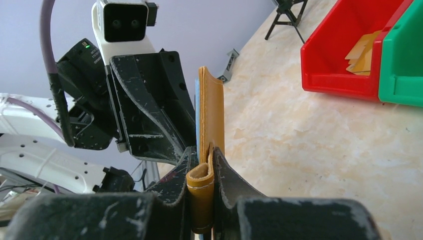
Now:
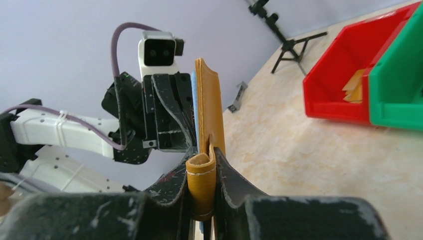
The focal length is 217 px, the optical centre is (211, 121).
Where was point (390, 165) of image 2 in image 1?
[397, 148]
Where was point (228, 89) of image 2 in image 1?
[218, 57]
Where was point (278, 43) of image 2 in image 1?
[273, 3]
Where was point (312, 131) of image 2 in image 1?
[309, 106]
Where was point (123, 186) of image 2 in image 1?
[104, 168]
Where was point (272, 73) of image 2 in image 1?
[266, 39]
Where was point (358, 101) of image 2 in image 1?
[363, 73]
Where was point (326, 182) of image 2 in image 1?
[323, 165]
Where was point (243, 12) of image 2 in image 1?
out of view
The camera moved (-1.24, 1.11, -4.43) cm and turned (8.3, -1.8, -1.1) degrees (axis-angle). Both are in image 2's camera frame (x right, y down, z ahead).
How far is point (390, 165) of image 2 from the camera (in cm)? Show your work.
Match in image 1: (397, 148)
Lens distortion: small
With the camera's turn undone = (397, 148) rotated by (-8.3, 1.8, 1.1) degrees = (414, 186)
Shift in x = 414 - 390 = 24 px
Pixels from centre = 414 - 211 = 203 px
Depth = (focal length × move right - pixels from centre × move ahead) / shift = (217 × (-1.24) - 203 × (-4.43)) / 24 = (-269.08 - (-899.29)) / 24 = 630.21 / 24 = 26.3 cm
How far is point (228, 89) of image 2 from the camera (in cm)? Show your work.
Match in image 1: (218, 57)
Lens distortion: small
With the camera's turn undone = (218, 57) rotated by (-8.3, 1.8, 1.1) degrees = (225, 90)
Shift in x = 225 - 228 = -3 px, too small to triangulate
Depth by eye ≈ 85.0 cm
